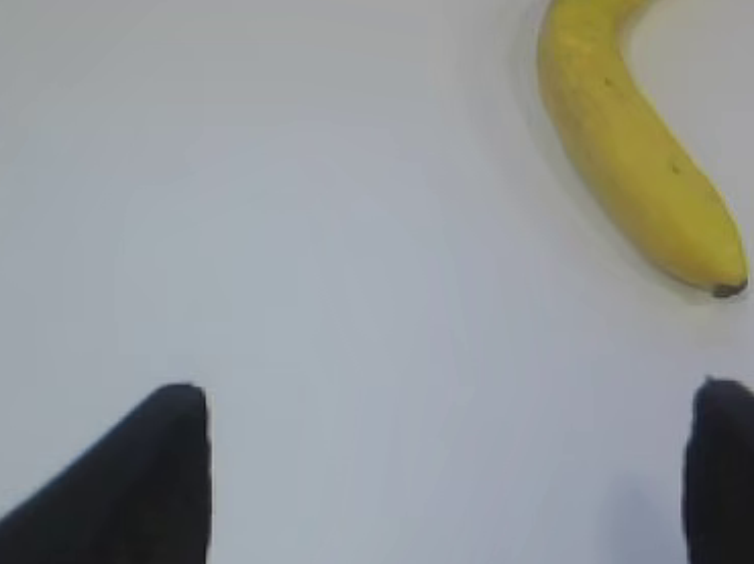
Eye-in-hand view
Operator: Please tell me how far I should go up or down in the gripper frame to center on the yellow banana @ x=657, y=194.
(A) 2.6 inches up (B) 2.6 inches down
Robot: B
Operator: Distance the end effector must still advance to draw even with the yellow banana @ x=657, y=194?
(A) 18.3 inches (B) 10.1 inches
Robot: B
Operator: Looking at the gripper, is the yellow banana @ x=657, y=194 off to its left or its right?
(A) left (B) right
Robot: B
